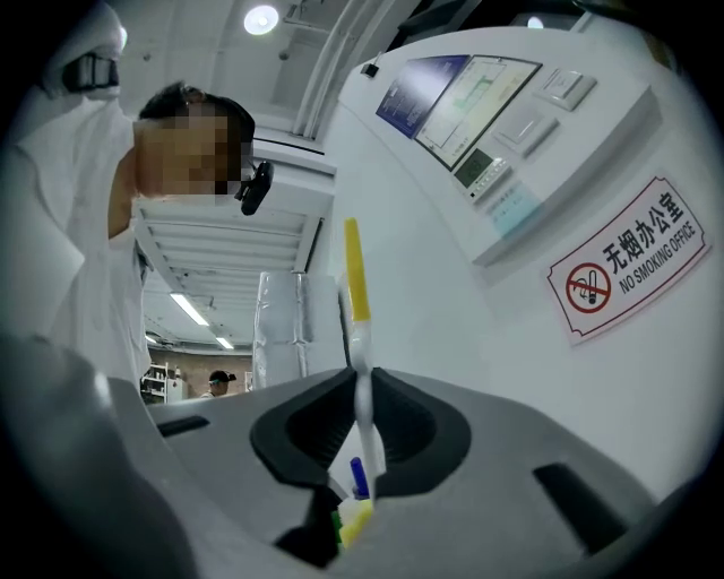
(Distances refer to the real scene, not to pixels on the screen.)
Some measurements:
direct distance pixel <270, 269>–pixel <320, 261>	120.1cm
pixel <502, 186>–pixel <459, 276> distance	18.1cm
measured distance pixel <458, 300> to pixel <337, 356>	52.7cm
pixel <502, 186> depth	19.7cm
